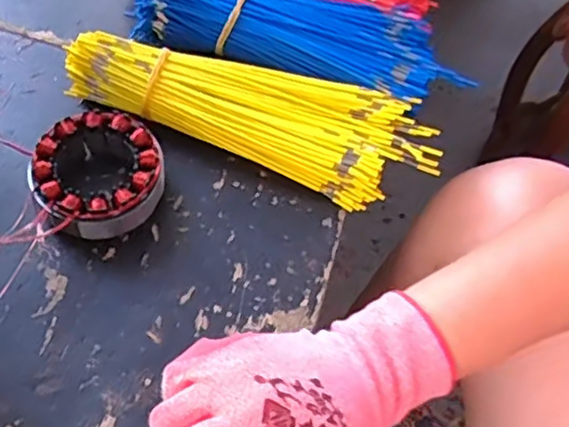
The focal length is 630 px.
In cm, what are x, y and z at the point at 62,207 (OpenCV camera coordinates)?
(-14.0, -0.3, 38.3)

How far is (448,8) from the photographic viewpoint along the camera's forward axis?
4.852 ft

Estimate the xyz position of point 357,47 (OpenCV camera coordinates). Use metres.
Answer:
(0.053, -0.125, 0.494)

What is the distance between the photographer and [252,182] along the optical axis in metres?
0.455

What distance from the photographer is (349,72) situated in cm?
48.4

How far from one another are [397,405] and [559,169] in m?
0.255

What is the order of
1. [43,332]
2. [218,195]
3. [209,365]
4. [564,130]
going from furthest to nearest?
[564,130] > [218,195] > [43,332] > [209,365]

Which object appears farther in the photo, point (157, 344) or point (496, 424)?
point (496, 424)

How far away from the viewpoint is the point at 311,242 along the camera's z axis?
434 millimetres

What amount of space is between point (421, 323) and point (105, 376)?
183 millimetres

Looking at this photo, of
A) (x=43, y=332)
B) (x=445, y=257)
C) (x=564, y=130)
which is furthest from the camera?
(x=564, y=130)

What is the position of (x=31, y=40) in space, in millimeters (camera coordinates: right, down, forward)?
(-209, -143, 499)

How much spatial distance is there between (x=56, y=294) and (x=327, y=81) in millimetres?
247

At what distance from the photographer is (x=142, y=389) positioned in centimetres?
36.4

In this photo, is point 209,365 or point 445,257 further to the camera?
point 445,257

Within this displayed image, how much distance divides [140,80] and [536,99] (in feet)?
3.046

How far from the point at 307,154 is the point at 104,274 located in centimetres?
16.1

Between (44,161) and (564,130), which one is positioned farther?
(564,130)

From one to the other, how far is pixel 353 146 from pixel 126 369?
214mm

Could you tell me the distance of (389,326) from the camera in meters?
0.320

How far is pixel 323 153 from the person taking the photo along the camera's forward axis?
446mm

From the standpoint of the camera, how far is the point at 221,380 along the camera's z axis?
11.04 inches

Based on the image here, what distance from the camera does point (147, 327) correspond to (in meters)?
0.385
